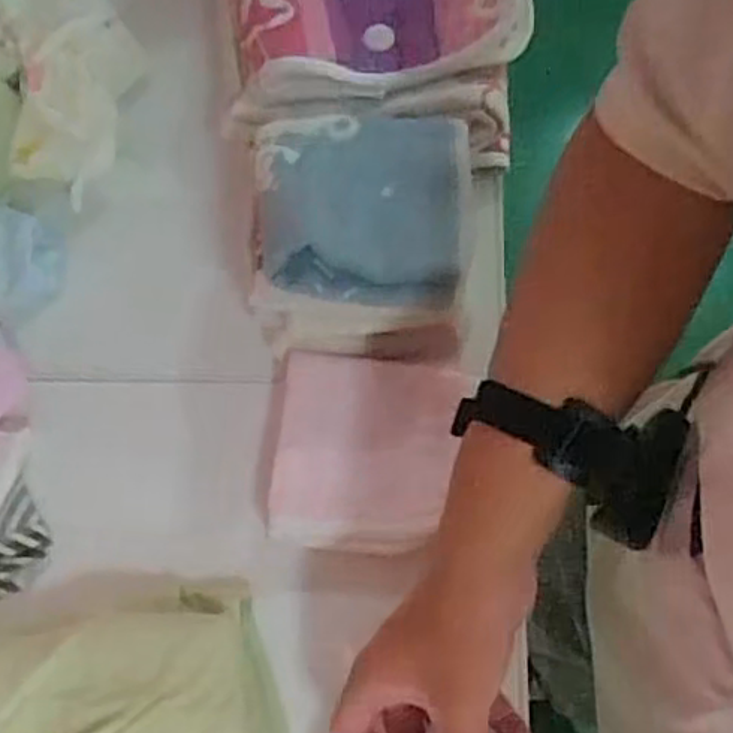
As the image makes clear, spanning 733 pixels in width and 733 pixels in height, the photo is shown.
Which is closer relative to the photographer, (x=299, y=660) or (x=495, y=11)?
(x=299, y=660)

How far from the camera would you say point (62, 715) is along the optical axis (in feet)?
1.592

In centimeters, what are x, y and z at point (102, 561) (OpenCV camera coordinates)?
(-16.5, 12.4, 56.3)

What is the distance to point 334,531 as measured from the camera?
54.1 centimetres

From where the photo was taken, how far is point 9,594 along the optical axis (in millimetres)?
554

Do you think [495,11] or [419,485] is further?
[495,11]

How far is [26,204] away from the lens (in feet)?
2.157

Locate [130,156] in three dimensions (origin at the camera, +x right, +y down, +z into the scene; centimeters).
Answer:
(-16.7, -14.7, 66.4)

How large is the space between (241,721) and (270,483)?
0.143 m

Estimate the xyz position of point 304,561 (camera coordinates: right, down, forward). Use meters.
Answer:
(-0.038, 0.121, 0.549)

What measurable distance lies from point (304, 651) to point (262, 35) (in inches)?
15.95

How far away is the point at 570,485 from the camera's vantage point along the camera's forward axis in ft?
1.407

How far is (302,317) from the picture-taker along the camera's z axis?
1.834 ft

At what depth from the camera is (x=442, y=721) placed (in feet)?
1.418

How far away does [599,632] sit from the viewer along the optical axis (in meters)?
0.573

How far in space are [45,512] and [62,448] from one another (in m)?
0.044

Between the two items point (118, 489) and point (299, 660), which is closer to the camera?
point (299, 660)

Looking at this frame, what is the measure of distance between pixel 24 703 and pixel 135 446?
175 mm

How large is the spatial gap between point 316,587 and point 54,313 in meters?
0.262

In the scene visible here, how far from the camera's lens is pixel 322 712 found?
0.515m

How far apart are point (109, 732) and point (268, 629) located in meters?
0.106
